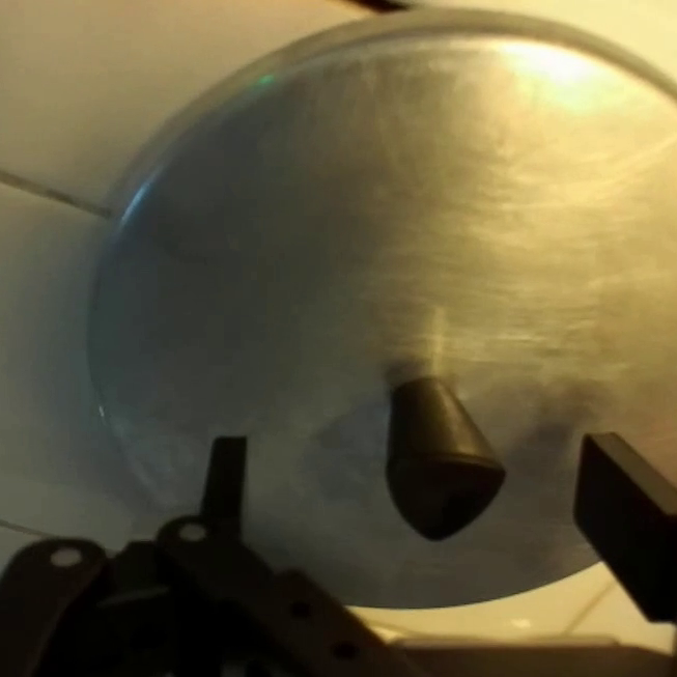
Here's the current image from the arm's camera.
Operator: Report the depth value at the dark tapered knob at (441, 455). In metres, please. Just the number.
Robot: 0.135
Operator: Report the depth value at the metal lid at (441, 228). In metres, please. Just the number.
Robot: 0.146
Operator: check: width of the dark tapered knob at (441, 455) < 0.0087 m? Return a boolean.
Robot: false
